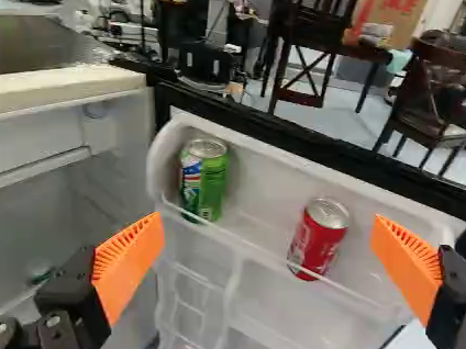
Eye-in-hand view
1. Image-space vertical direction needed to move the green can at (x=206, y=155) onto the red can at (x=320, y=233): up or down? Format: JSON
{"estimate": "down"}
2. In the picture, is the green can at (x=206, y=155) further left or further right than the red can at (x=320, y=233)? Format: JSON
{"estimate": "left"}
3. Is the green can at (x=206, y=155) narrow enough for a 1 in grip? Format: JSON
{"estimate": false}
